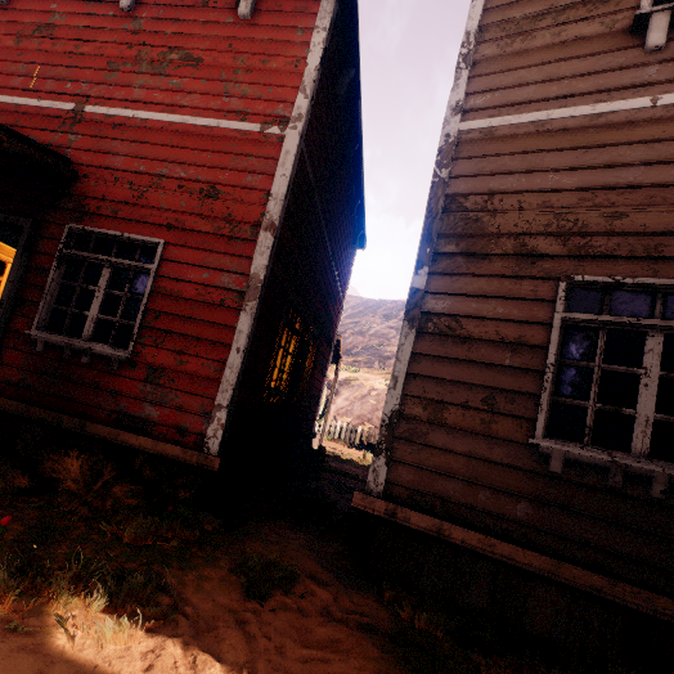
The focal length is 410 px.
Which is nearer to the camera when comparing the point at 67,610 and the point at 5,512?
the point at 67,610

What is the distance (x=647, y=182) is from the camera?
376 cm

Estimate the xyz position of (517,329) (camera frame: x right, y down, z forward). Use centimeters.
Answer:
(162, -6, 387)

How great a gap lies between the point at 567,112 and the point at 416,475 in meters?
3.76

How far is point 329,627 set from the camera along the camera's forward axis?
2.86m

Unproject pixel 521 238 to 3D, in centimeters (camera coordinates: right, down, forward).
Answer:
(173, -93, 408)

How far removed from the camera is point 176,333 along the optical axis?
477 cm

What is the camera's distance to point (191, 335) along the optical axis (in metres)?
4.73

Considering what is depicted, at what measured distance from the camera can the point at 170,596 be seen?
2.68 metres

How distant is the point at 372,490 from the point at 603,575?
6.07ft

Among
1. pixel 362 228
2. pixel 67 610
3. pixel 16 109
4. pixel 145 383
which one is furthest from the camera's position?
pixel 362 228

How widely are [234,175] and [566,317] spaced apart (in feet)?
13.1

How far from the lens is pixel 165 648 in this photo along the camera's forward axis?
6.95ft

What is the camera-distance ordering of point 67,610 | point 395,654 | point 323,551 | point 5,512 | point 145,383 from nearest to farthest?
point 67,610 → point 395,654 → point 5,512 → point 323,551 → point 145,383

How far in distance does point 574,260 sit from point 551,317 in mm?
551

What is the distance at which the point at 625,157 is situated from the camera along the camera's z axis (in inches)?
153

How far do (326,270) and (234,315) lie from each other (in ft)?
14.1

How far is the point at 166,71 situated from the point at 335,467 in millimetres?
8633

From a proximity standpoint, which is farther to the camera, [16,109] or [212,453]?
[16,109]

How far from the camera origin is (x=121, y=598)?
2.40 metres

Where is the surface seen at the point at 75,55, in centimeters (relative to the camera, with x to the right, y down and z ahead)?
(-372, -398, 571)

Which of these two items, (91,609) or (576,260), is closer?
(91,609)

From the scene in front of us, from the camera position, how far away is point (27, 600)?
2.21m
